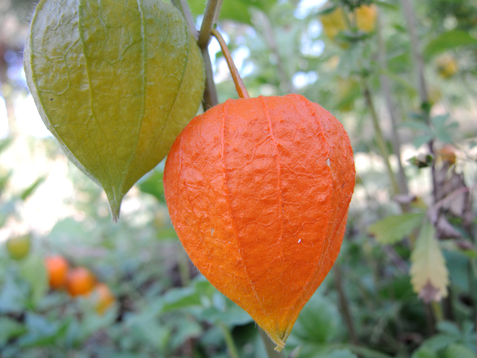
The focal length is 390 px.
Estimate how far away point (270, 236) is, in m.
0.08
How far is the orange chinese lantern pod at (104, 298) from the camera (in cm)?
64.0
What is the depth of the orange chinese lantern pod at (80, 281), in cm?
65.0
